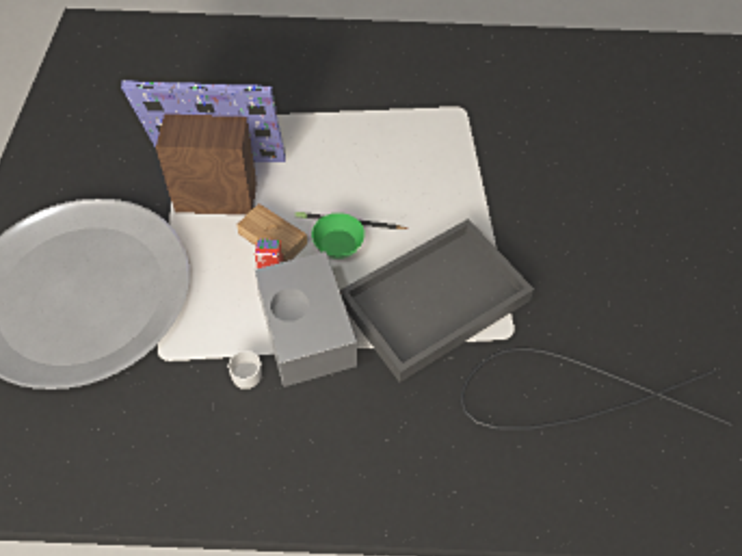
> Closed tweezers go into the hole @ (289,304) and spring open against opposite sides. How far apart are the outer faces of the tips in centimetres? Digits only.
4.2
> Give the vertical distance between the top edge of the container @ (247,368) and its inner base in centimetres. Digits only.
2.4
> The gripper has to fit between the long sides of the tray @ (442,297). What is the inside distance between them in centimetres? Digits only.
10.9
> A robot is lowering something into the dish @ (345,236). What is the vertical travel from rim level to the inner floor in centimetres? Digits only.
2.2
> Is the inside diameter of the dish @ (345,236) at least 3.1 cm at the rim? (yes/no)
yes
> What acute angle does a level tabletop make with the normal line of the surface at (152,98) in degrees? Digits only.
15
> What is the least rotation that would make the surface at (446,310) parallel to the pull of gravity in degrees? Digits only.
90
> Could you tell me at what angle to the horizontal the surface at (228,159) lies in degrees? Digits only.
88
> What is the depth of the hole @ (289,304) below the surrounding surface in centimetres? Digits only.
1.9
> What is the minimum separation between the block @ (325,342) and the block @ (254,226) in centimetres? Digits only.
3.2
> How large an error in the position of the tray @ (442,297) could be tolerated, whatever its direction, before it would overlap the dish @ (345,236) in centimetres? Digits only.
3.6
